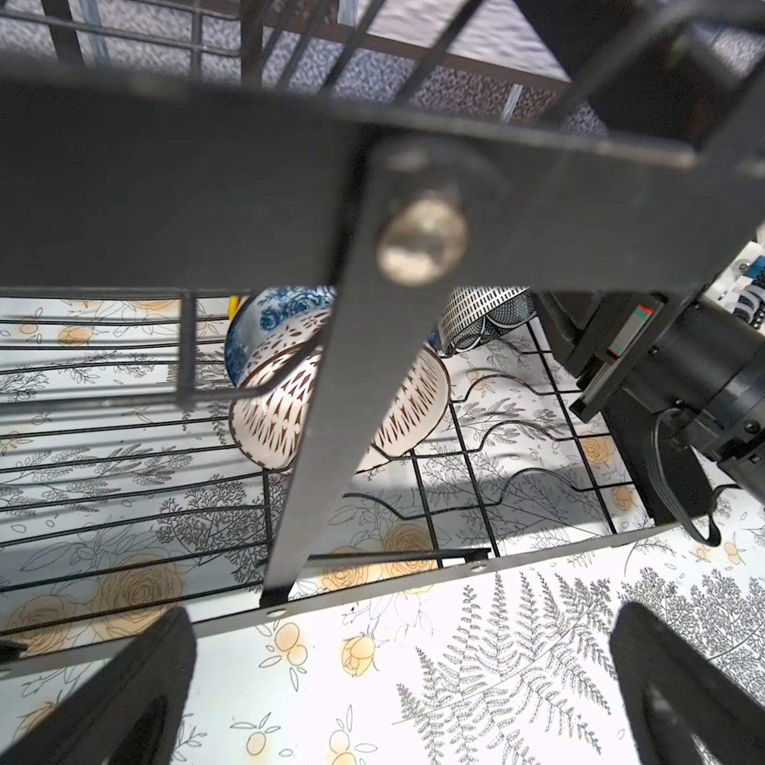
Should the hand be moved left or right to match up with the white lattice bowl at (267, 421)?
Left
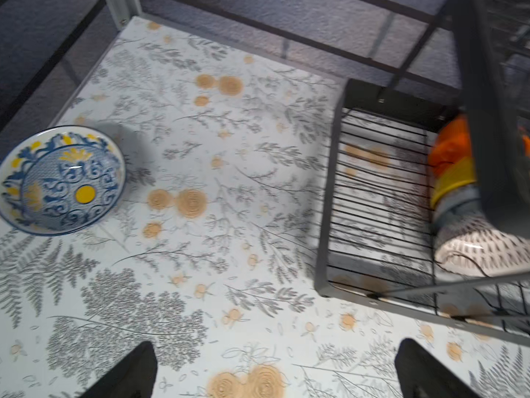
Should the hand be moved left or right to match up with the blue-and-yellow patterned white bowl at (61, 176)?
Left
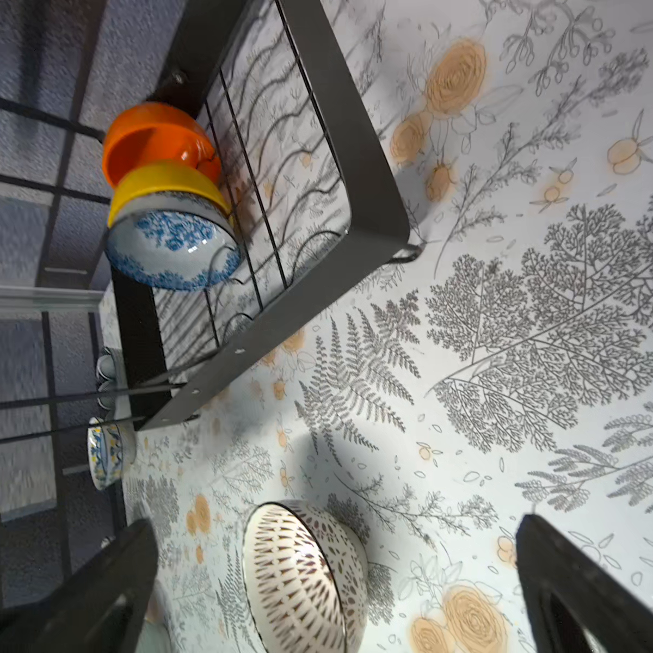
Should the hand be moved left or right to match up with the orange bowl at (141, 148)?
Left
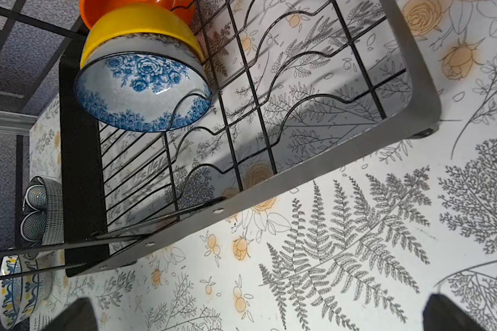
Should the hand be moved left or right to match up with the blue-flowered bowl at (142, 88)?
Left
